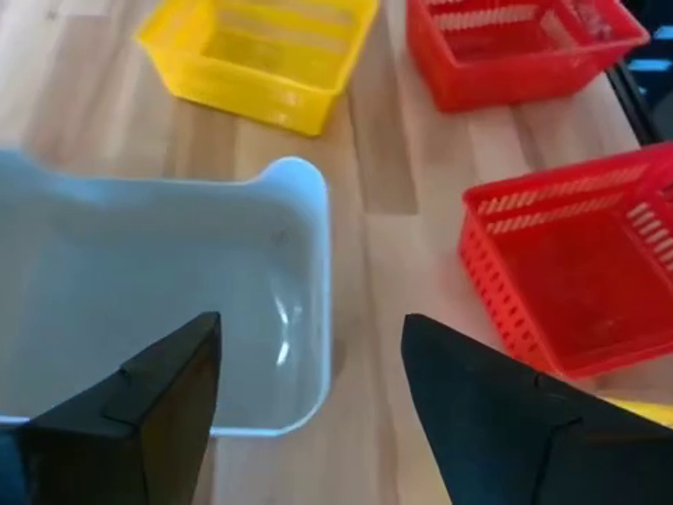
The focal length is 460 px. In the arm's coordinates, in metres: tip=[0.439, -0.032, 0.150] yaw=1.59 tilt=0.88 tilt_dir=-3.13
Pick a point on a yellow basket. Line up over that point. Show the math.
Yellow basket: at (306, 35)
Spot straight below the gripper: (298, 440)
Gap right in the picture ≈ 0.013 m
Gap up in the picture ≈ 0.319 m
Picture right, in the arm's axes = (cos(yaw), sin(yaw)) = (cos(1.59), sin(1.59)) = (-0.019, 1.000)
Picture up, in the arm's axes = (-sin(yaw), cos(yaw)) = (-1.000, -0.019)
Move = gap right × picture right + gap up × picture up = 0.013 × (-0.019, 1.000) + 0.319 × (-1.000, -0.019) = (-0.319, 0.007) m
Target = tip + move = (0.439, -0.032) + (-0.319, 0.007) = (0.120, -0.025) m
Distance to move = √((-0.319)² + 0.007²) = 0.319 m
Lined up before moving (within 0.02 m)? 0.319 ≥ 0.02, so no
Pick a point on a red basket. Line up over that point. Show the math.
Red basket: at (592, 240)
Spot straight below the gripper: (298, 440)
Gap right in the picture ≈ 0.208 m
Gap up in the picture ≈ 0.129 m
Picture right, in the arm's axes = (cos(yaw), sin(yaw)) = (cos(1.59), sin(1.59)) = (-0.019, 1.000)
Picture up, in the arm's axes = (-sin(yaw), cos(yaw)) = (-1.000, -0.019)
Move = gap right × picture right + gap up × picture up = 0.208 × (-0.019, 1.000) + 0.129 × (-1.000, -0.019) = (-0.133, 0.206) m
Target = tip + move = (0.439, -0.032) + (-0.133, 0.206) = (0.306, 0.174) m
Distance to move = √((-0.133)² + 0.206²) = 0.245 m
Lined up before moving (within 0.02 m)? 0.245 ≥ 0.02, so no
